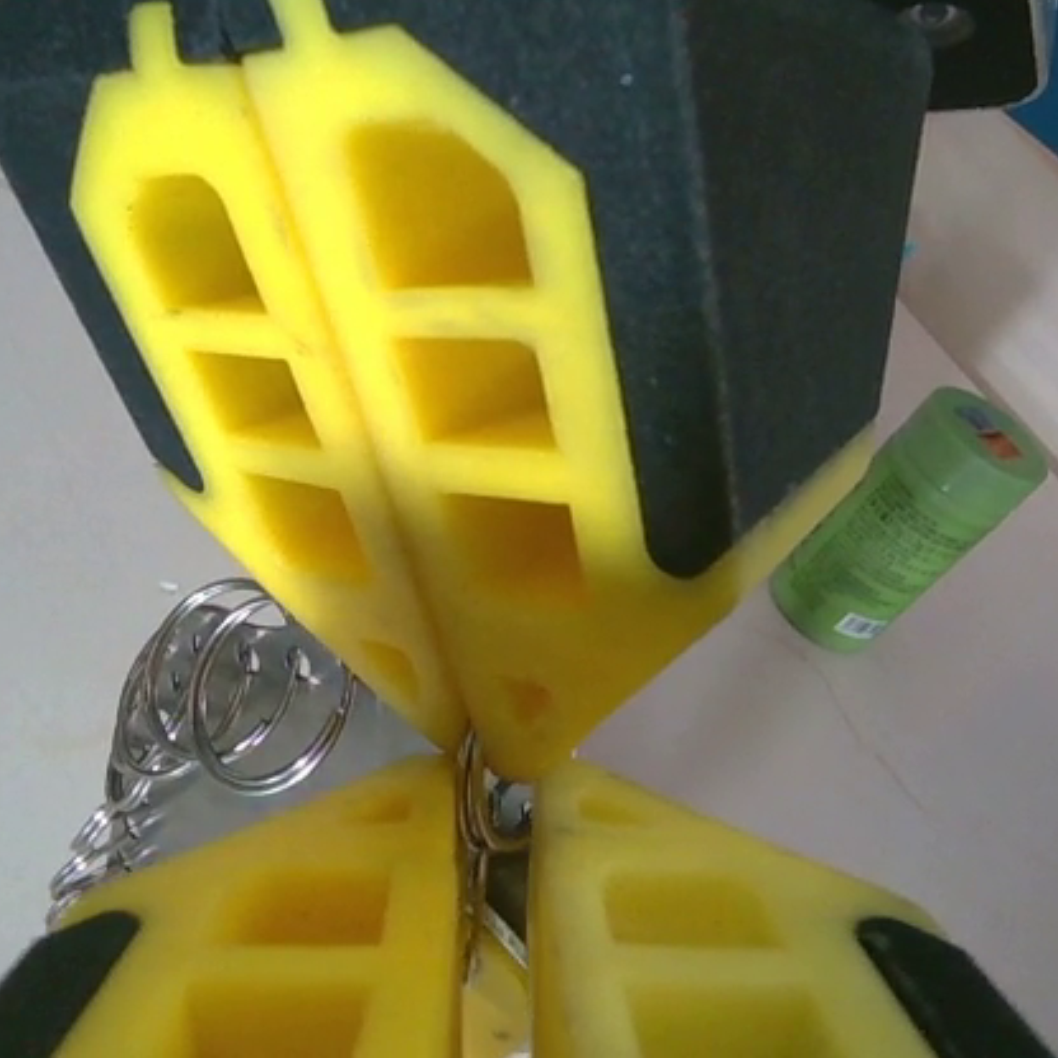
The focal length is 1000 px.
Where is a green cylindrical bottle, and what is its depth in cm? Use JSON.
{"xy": [960, 464], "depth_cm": 34.5}
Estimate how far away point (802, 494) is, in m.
0.068
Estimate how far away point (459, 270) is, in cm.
6.0
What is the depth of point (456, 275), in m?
0.060
